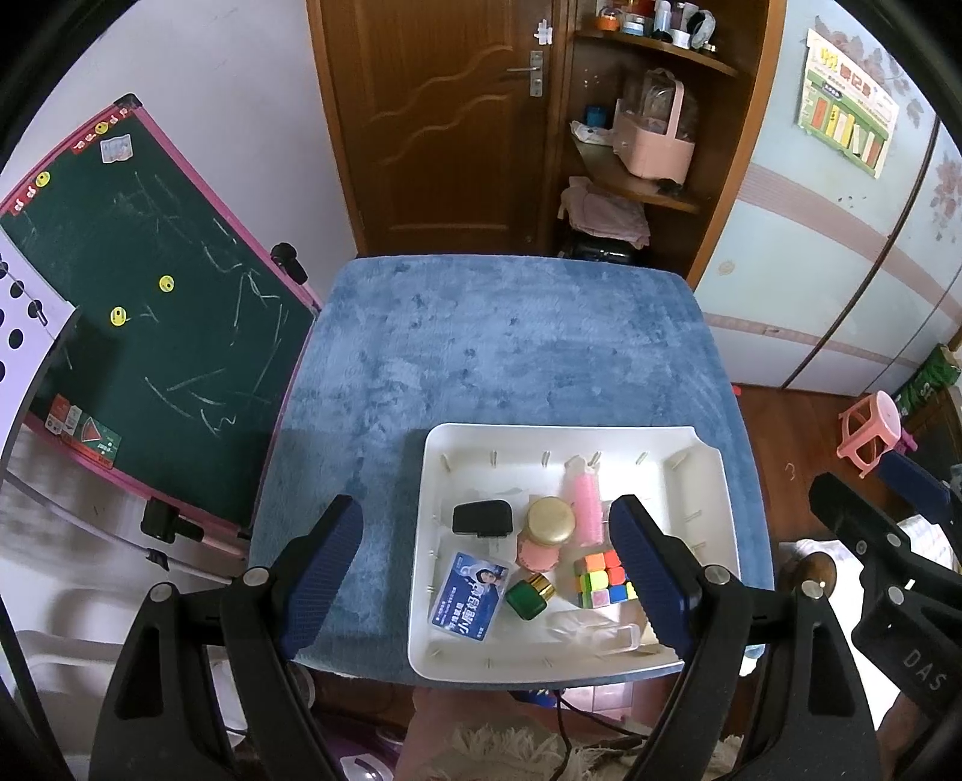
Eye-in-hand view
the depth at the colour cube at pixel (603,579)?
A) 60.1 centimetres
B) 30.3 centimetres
B) 30.3 centimetres
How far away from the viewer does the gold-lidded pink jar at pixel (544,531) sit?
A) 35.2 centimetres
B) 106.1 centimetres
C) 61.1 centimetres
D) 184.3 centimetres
A) 35.2 centimetres
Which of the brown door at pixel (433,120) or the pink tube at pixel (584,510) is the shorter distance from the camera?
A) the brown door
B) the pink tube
B) the pink tube
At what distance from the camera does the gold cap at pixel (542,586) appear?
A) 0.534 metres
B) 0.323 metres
B) 0.323 metres
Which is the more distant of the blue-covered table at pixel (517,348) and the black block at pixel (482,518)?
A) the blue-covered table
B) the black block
A) the blue-covered table
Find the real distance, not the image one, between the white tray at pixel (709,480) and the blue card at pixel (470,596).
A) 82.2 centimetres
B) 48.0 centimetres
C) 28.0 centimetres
C) 28.0 centimetres
